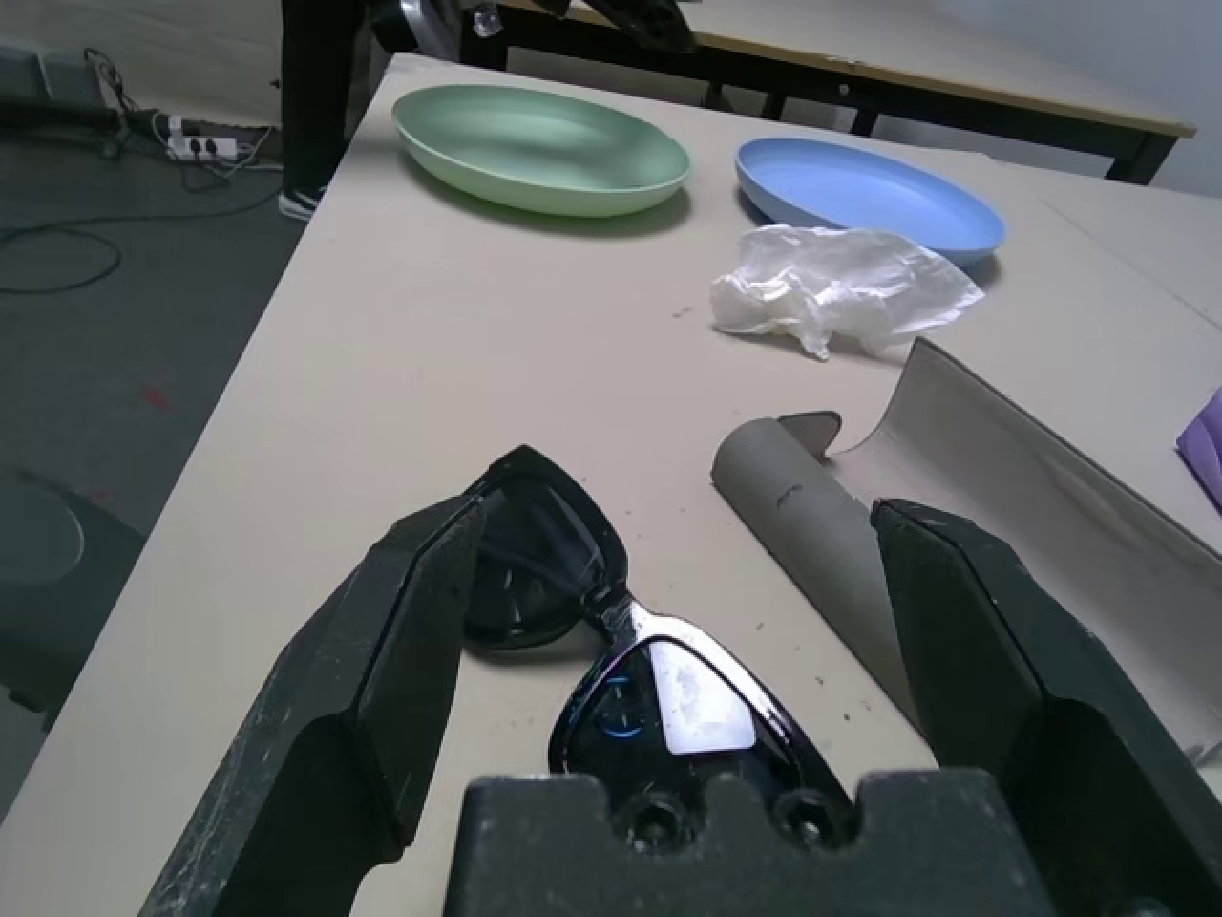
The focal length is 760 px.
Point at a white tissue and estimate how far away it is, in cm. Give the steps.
Pixel: (812, 285)
Opposite edges: (713, 288), (976, 301)
Span in pixels = √((976 - 713)² + (301 - 288)²) = 263 px
Physical span ≈ 12.5 cm
Depth = focal length · physical span / span in pixels = 760 · 12.5 / 263 = 36.1 cm
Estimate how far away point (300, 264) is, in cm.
33.2
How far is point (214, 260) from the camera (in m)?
1.58
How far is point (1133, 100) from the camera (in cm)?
132.5
